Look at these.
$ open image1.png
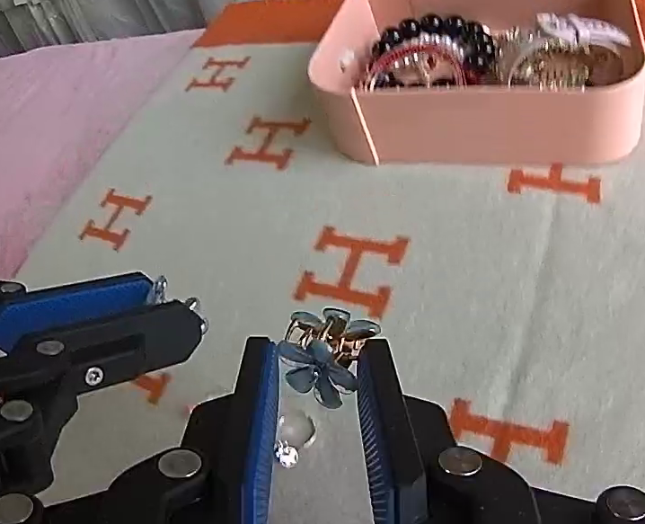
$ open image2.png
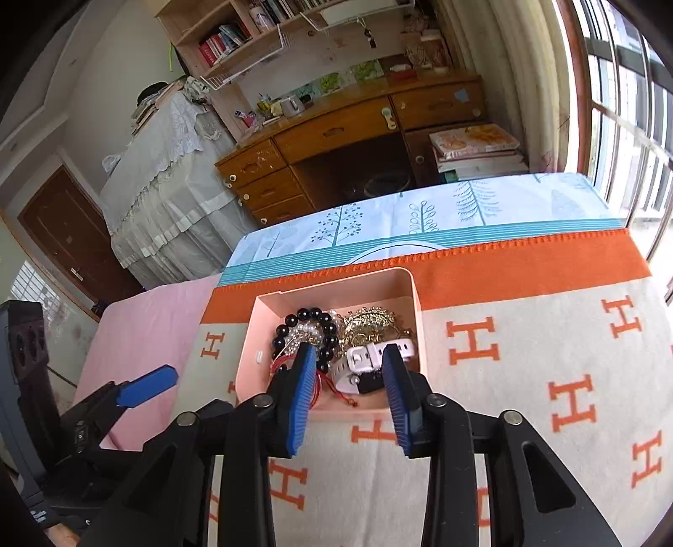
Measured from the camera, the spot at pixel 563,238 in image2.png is nine inches away.
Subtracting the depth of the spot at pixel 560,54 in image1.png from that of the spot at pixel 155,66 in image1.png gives twenty inches.
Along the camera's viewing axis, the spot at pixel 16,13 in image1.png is sixty-four inches out.
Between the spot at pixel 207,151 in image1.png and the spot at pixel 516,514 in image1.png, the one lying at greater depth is the spot at pixel 207,151 in image1.png.
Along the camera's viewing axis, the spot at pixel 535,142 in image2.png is sixteen inches out.
